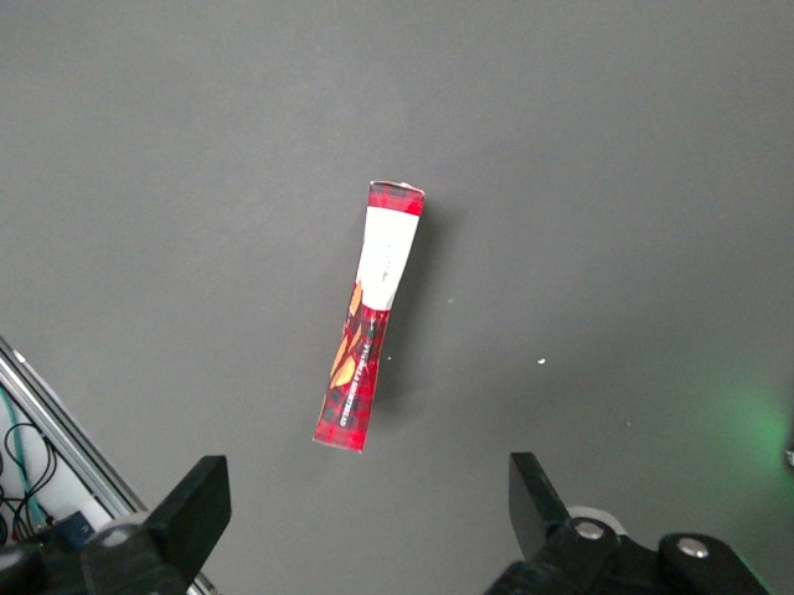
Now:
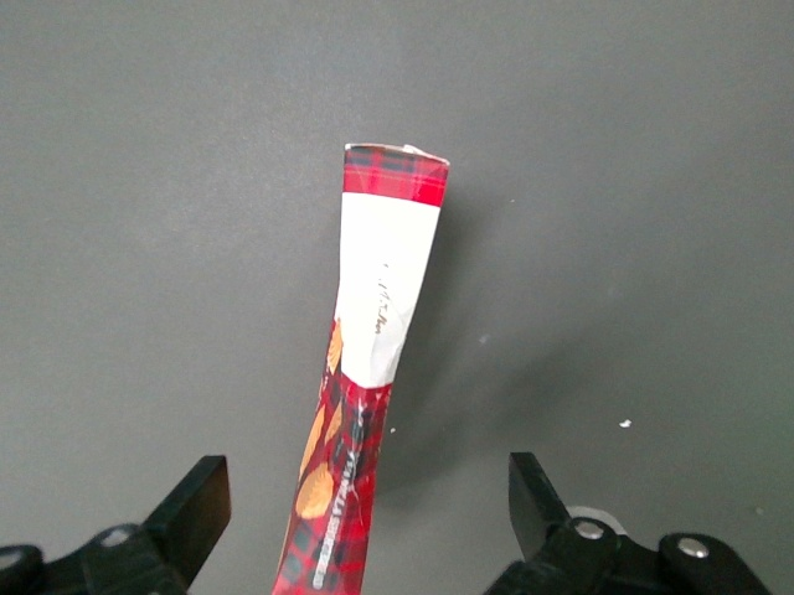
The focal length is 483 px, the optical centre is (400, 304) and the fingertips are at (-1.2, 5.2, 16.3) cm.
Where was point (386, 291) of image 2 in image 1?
[388, 259]
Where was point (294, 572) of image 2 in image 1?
[331, 416]
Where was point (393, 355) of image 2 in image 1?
[391, 294]
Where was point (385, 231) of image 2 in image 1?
[389, 227]
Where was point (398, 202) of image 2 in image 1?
[397, 213]
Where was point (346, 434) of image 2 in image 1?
[363, 336]
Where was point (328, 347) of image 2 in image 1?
[350, 300]
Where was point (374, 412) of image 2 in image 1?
[379, 324]
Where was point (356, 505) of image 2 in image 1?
[367, 376]
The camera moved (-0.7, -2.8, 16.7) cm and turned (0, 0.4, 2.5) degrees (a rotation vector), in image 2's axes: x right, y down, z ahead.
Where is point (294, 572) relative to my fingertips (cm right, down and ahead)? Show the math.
In image 1: (331, 416)
Lens distortion: small
Without the rotation = (331, 416) rotated by (0, -0.4, -2.5) degrees = (333, 419)
Shift in y = 419 − 572 = -153 px
Pixels from centre = 419 − 304 = 115 px
Depth = (focal length × move down − pixels from centre × move ahead) / shift = (483 × (-2.8) − 115 × 16.7) / (-153) = (-1352.4 − 1920.5) / (-153) = -3272.9 / (-153) = 21.4 cm
Right of the camera ≈ -4.8 cm
Down from the camera ≈ 12.0 cm
From the fingertips = (right, down, depth) − fingertips = (-4.8, 12.0, 21.4) − (-1.2, 5.2, 16.3) = (-3.6, 6.8, 5.1) cm
Between the fingers? no
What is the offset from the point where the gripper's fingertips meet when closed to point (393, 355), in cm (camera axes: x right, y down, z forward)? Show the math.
In image 1: (391, 294)
Lens distortion: small
Without the rotation = (391, 294) rotated by (0, -0.4, -2.5) degrees = (387, 294)
Shift in y = 294 − 355 = -61 px
Pixels from centre = 294 − 304 = -10 px
Depth = (focal length × move down − pixels from centre × move ahead) / shift = (483 × (-2.8) − (-10) × 16.7) / (-61) = (-1352.4 − (-167)) / (-61) = -1185.4 / (-61) = 19.4 cm
Right of the camera = (x − centre x) × depth / focal length = (393 − 400) × 19.4 / 483 = -0.3 cm
Down from the camera = (y − centre y) × depth / focal length = (355 − 304) × 19.4 / 483 = 2.0 cm
From the fingertips = (right, down, depth) − fingertips = (-0.3, 2.0, 19.4) − (-1.2, 5.2, 16.3) = (0.9, -3.2, 3.1) cm
Between the fingers? no
